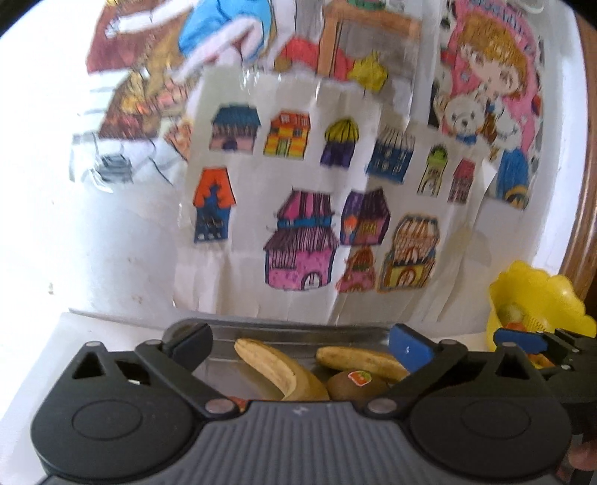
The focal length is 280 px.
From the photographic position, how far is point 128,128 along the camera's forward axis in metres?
0.221

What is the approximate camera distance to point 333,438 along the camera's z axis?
1.92 inches

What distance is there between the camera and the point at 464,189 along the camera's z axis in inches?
12.38

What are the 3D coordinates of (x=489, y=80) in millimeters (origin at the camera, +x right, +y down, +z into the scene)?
(266, -253, 259)

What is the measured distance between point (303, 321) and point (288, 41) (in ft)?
1.037

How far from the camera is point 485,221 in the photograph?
1.124 ft

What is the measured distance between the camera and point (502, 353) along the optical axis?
0.076m

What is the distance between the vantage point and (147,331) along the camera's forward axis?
0.958 ft

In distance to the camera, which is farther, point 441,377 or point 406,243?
point 406,243

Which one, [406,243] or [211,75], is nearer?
[211,75]

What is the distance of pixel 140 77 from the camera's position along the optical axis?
0.201 m

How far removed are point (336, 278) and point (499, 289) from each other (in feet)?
0.915

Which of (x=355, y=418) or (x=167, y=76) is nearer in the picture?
(x=355, y=418)

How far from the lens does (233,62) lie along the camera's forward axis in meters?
0.217

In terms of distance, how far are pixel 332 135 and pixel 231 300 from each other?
208mm

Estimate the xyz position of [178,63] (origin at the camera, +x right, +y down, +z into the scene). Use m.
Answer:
(-0.124, -0.196, 0.206)

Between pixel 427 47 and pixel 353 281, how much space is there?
0.309 metres
